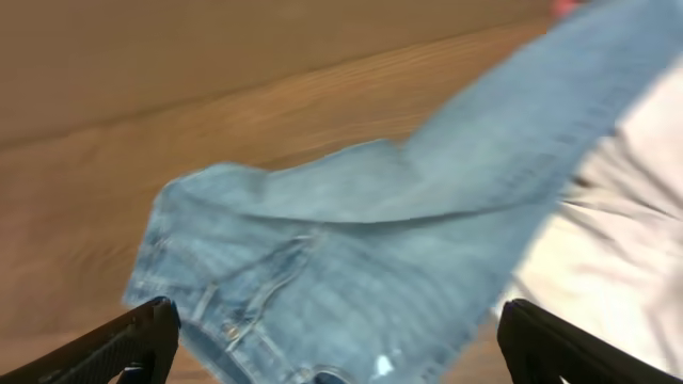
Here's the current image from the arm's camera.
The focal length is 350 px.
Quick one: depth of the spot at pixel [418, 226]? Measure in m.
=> around 0.446 m
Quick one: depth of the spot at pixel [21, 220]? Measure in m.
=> around 0.607 m
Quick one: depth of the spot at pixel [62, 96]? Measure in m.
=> around 0.586 m
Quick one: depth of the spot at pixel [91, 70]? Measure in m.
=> around 0.542 m
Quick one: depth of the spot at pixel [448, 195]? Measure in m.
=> around 0.441 m
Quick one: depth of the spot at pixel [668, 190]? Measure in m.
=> around 0.373 m
